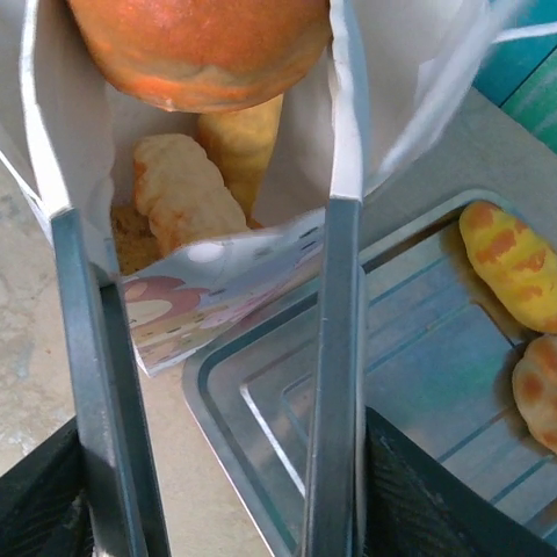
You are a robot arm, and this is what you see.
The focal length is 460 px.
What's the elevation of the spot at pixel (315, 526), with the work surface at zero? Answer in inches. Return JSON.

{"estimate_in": 11.5}

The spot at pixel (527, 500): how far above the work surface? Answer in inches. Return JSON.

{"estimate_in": 0.0}

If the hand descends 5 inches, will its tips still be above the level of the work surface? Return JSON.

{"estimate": true}

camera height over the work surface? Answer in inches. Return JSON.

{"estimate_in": 14.7}

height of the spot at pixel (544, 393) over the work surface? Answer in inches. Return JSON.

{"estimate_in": 1.0}

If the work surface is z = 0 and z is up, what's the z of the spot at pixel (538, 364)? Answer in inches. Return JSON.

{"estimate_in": 0.9}

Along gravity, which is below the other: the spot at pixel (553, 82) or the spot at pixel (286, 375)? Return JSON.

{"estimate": "spot at pixel (286, 375)"}

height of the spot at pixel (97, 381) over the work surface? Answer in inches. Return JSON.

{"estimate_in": 11.3}

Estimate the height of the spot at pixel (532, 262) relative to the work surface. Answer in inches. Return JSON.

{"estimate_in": 1.6}

